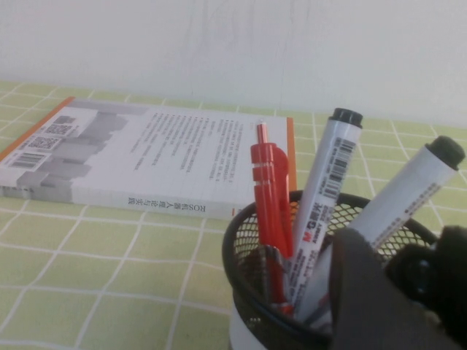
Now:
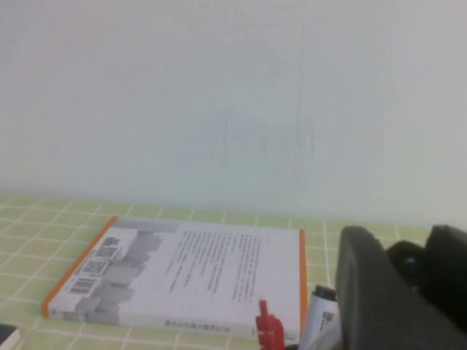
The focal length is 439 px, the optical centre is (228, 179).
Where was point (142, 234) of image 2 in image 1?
[103, 115]
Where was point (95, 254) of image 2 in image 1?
[46, 131]
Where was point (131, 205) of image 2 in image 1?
[92, 91]
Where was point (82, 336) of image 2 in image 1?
[25, 213]
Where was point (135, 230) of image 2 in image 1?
[95, 111]
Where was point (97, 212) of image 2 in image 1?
[51, 96]
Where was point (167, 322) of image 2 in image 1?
[131, 200]
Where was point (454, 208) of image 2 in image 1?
[458, 101]
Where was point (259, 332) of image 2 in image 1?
[251, 166]
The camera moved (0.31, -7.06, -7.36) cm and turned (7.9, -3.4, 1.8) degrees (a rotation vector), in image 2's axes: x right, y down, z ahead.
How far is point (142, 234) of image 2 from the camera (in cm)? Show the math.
Match in image 1: (103, 115)
Lens distortion: small
Without the rotation = (103, 115) rotated by (-7.9, 3.4, -1.8) degrees = (131, 180)
Shift in y = 180 − 234 = -54 px
Pixels from centre = 180 − 179 = 1 px
Depth = (focal length × move down − pixels from centre × move ahead) ÷ shift = (439 × (-7.06) − 1 × (-7.36)) ÷ (-54) = (-3099.34 − (-7.36)) ÷ (-54) = -3091.98 ÷ (-54) = 57.3 cm
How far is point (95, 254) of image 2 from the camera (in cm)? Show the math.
Match in image 1: (46, 131)
Lens distortion: small
Without the rotation = (46, 131) rotated by (-7.9, 3.4, -1.8) degrees = (76, 197)
Shift in y = 197 − 254 = -57 px
Pixels from centre = 197 − 179 = 18 px
Depth = (focal length × move down − pixels from centre × move ahead) ÷ shift = (439 × (-7.06) − 18 × (-7.36)) ÷ (-57) = (-3099.34 − (-132.48)) ÷ (-57) = -2966.86 ÷ (-57) = 52.1 cm
